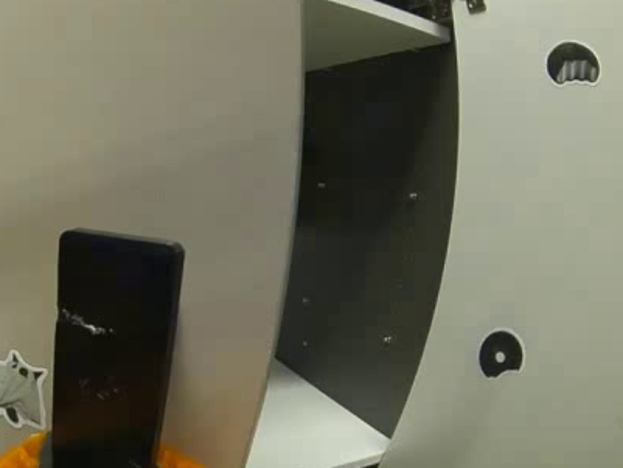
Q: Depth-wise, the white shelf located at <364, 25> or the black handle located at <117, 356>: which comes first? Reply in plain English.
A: The black handle is nearer the lens.
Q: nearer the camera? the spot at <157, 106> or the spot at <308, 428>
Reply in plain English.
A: It looks like the spot at <157, 106> is nearer.
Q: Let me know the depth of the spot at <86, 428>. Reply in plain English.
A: Maybe 10.4 cm.
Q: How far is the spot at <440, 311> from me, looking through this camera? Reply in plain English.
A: I'd say 45.2 cm.
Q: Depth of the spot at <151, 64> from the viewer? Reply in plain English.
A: About 13.8 cm from the camera.
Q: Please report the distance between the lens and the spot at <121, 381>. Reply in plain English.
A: The depth is 10.4 cm.
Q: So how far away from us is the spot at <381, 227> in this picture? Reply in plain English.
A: Around 53.5 cm.
